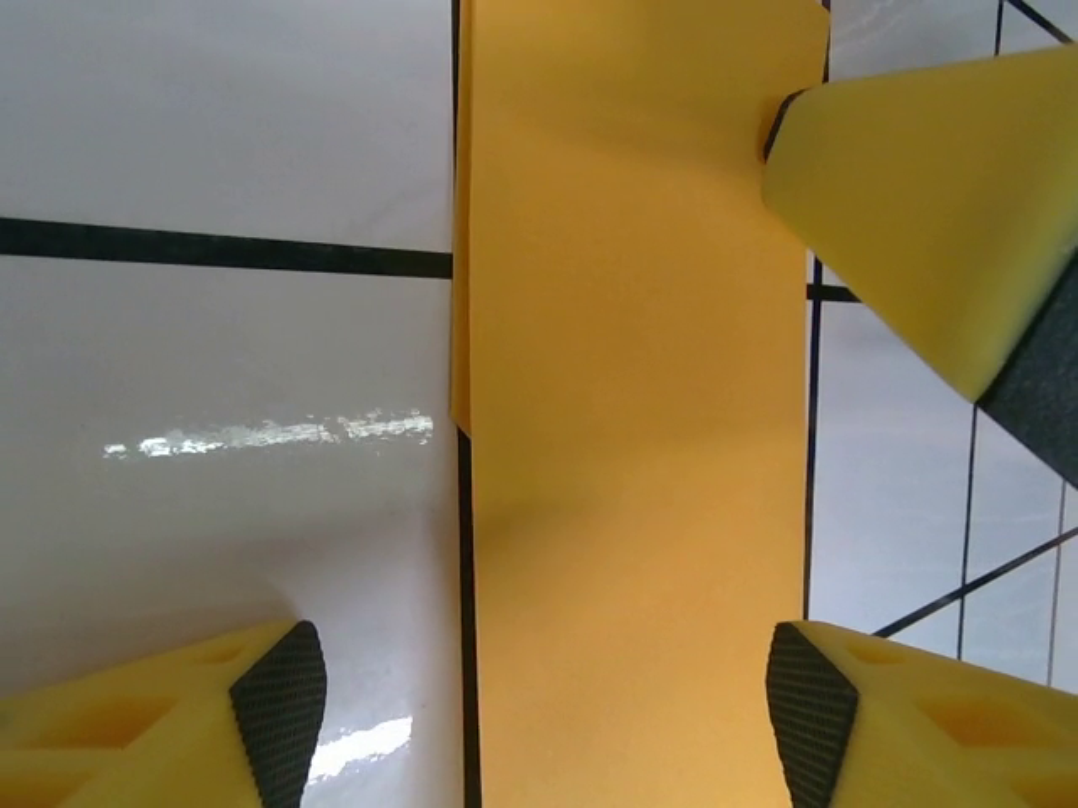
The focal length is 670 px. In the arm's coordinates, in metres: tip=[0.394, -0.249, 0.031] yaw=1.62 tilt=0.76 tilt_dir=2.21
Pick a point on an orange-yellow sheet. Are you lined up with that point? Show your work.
Orange-yellow sheet: pixel (634, 344)
Going straight down, the gripper lands at: (467, 608)
Offset right in the picture ≈ 0.036 m
Offset up in the picture ≈ 0.044 m
Picture right, in the arm's axes = (cos(yaw), sin(yaw)) = (cos(1.62), sin(1.62)) = (-0.049, 0.999)
Picture up, in the arm's axes = (-sin(yaw), cos(yaw)) = (-0.999, -0.049)
Move = offset right * picture right + offset up * picture up = 0.036 * (-0.049, 0.999) + 0.044 * (-0.999, -0.049) = (-0.046, 0.034) m
New position = tip + move = (0.394, -0.249) + (-0.046, 0.034) = (0.348, -0.215) m
Distance to move = sqrt((-0.046)^2 + 0.034^2) = 0.057 m
Lined up (within 0.02 m)? 0.057 >= 0.02, so no
